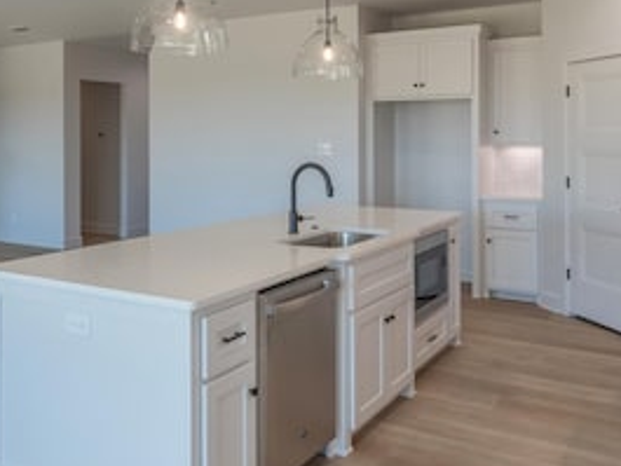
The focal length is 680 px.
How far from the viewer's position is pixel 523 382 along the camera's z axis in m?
4.15

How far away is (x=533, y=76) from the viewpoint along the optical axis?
19.6ft

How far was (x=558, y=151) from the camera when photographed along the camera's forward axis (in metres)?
5.51

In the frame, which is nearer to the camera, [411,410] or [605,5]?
[411,410]

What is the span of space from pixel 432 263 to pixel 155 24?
7.04 ft

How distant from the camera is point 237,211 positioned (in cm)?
714

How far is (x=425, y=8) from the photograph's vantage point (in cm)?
647

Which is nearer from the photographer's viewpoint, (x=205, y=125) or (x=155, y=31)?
(x=155, y=31)

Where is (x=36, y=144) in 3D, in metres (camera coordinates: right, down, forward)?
(-3.52, -1.15, 8.38)

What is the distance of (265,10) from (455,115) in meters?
2.10

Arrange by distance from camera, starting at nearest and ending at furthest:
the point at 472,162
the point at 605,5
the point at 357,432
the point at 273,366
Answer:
the point at 273,366
the point at 357,432
the point at 605,5
the point at 472,162

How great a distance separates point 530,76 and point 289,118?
2.23 metres

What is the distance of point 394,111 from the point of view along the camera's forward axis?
6.79 meters

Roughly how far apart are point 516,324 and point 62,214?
5.48 metres

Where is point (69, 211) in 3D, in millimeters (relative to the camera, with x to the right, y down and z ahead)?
(-3015, -281, 8309)

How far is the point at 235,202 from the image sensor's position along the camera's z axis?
280 inches

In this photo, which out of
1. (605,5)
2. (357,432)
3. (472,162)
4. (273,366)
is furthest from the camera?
(472,162)

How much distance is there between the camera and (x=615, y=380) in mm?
4216

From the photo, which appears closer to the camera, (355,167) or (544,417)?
(544,417)

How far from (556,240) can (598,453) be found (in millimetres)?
2619

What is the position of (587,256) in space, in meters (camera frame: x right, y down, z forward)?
(2.04, 0.13, 5.41)

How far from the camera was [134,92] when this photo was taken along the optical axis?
31.5 ft

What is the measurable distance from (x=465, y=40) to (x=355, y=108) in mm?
1133
